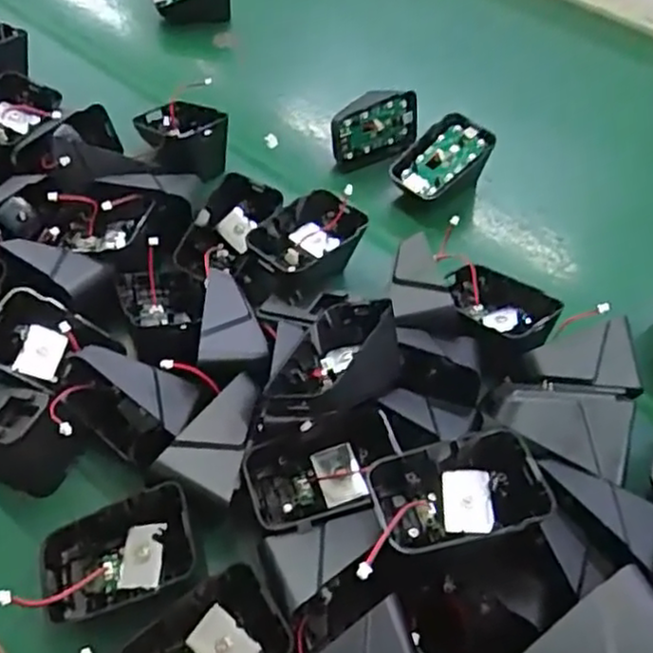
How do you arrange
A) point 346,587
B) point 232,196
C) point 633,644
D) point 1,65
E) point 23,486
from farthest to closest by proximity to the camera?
point 1,65, point 232,196, point 23,486, point 346,587, point 633,644

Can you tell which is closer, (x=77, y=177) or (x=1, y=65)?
(x=77, y=177)

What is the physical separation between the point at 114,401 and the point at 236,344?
6.7cm

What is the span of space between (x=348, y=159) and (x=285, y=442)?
25.5 cm

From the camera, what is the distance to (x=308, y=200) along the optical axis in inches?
16.44

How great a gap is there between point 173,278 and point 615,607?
28.4 cm

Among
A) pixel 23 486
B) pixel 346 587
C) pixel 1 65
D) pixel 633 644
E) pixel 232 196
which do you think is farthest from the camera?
pixel 1 65

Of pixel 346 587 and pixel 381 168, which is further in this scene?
pixel 381 168

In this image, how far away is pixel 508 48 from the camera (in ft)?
2.45

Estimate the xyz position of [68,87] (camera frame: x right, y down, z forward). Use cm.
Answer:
(-21.4, -19.8, 57.5)

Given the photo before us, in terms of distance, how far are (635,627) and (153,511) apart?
0.20 meters

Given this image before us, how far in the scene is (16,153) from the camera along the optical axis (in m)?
0.44

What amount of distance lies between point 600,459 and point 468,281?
0.460ft

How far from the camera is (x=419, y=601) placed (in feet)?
0.99

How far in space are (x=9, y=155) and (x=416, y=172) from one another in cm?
26.9

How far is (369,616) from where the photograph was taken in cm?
26.7

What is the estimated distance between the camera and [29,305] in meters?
0.37

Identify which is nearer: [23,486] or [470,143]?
[23,486]

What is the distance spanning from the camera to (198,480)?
0.31 metres

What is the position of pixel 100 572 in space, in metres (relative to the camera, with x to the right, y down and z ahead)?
(-0.098, 0.107, 0.300)

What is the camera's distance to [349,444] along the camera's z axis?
0.34 m

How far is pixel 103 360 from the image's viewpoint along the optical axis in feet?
1.07

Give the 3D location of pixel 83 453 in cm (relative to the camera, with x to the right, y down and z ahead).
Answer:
(-12.3, 6.4, 35.1)
